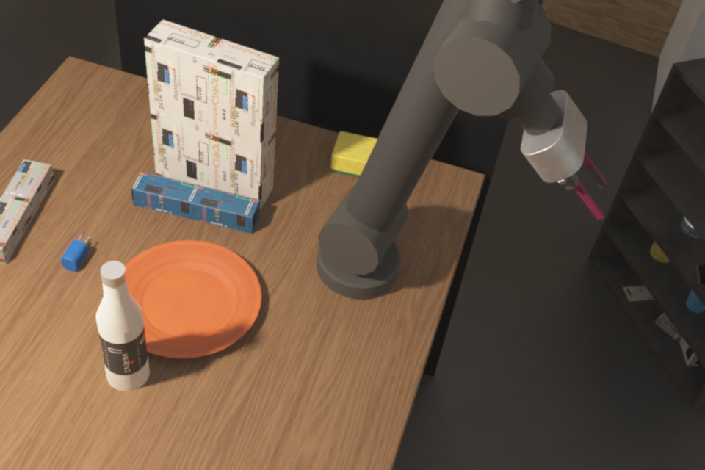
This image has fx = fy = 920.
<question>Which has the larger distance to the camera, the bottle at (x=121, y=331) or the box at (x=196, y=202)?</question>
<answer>the box</answer>
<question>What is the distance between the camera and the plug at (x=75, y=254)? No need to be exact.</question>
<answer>1.4 metres</answer>
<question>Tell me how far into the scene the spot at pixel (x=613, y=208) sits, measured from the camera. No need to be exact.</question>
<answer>2.7 metres</answer>
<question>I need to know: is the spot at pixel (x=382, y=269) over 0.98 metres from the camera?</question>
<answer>yes</answer>
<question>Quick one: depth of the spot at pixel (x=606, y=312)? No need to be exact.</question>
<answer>2.7 metres</answer>
